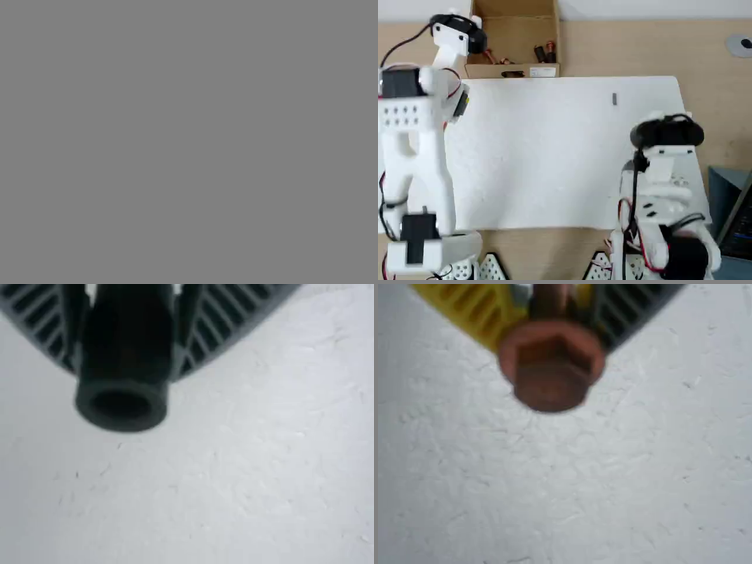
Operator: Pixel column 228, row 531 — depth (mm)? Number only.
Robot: 246
